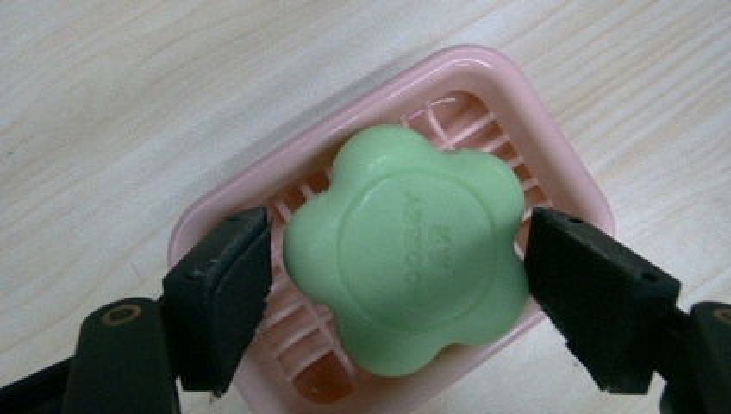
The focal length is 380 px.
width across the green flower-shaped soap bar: 5.3 cm.
